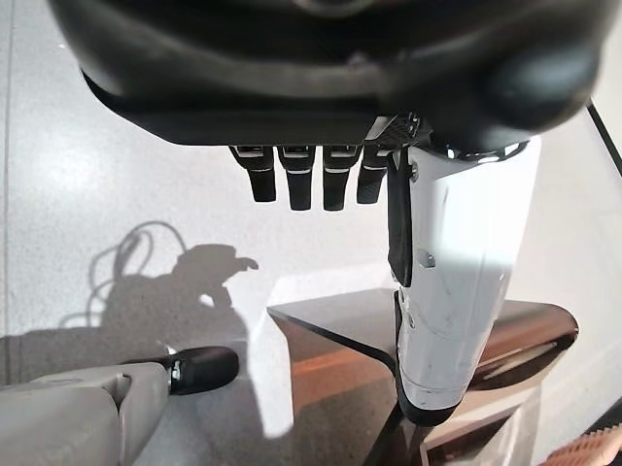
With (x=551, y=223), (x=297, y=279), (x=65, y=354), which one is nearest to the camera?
(x=65, y=354)

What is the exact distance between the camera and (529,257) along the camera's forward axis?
3.157 feet

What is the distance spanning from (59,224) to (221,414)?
15.25 inches

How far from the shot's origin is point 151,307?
0.504 metres

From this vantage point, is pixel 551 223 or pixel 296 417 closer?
pixel 296 417

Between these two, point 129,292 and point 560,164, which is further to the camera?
point 560,164

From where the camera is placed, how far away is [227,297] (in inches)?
21.91

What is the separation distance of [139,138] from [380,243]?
538mm

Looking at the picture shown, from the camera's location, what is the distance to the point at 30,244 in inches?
18.28

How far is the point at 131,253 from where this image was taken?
1.689 feet

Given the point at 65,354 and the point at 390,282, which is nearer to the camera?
the point at 65,354

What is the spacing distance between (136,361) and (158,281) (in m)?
0.123

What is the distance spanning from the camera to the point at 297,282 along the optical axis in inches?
24.40

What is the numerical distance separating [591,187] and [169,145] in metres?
1.547

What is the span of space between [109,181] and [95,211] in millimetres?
57

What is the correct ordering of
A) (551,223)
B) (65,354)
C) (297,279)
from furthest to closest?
(551,223), (297,279), (65,354)

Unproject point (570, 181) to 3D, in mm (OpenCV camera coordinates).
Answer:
(971, -185, 1215)

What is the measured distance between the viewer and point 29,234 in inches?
18.42

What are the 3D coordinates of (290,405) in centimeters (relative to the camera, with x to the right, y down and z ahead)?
(-4.9, 30.5, 54.6)

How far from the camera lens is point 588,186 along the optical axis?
1269 mm

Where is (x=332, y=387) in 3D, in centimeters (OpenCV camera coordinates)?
(2.6, 29.3, 58.0)

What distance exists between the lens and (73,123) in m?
0.537

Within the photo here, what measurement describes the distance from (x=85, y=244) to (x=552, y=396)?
1120 millimetres
